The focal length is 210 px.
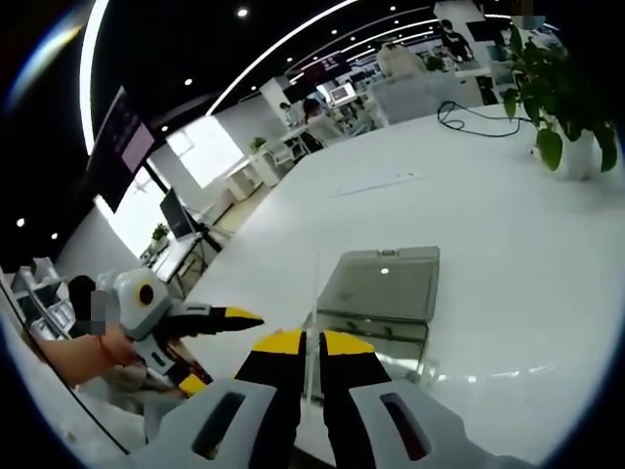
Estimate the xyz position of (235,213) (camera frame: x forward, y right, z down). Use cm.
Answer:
(425.0, -168.0, -56.0)

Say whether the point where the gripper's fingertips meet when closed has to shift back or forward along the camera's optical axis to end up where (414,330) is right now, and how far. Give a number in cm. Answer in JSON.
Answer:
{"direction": "forward", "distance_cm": 7.2}

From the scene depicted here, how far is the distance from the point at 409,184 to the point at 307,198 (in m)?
0.363

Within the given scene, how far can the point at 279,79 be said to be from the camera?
4.396 meters

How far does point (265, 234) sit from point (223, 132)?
18.000ft

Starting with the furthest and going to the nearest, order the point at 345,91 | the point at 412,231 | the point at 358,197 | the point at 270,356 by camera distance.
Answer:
1. the point at 345,91
2. the point at 358,197
3. the point at 412,231
4. the point at 270,356

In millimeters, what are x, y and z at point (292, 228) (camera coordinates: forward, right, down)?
(598, -61, -32)

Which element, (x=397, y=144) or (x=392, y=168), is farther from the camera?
(x=397, y=144)

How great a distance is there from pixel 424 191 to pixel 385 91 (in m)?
1.041

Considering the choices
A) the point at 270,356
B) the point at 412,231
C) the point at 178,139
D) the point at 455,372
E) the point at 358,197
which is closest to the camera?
the point at 270,356

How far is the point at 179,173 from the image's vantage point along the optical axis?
4006 millimetres

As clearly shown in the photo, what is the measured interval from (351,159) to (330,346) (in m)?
0.795

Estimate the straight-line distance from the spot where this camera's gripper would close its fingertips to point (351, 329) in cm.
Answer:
16.0

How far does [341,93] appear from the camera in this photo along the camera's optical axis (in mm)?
2230

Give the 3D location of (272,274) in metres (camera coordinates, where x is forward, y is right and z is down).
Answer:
(0.477, -0.095, 0.082)

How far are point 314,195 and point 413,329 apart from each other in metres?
0.560

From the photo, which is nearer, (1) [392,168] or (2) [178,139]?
(1) [392,168]

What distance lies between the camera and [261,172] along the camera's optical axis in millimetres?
3927

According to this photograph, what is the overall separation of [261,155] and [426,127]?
11.485ft

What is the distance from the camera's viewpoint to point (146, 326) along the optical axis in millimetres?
158

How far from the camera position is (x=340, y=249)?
41.5 centimetres

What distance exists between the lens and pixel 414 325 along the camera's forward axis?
7.52 inches

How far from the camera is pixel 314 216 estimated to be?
0.581 m

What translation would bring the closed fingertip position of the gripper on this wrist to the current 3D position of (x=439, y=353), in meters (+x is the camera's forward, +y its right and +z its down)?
(0.052, 0.140, 0.068)

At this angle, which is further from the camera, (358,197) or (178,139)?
(178,139)

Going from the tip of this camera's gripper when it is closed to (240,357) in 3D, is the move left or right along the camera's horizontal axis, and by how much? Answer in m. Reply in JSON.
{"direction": "left", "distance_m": 0.141}

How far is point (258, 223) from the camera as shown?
794 millimetres
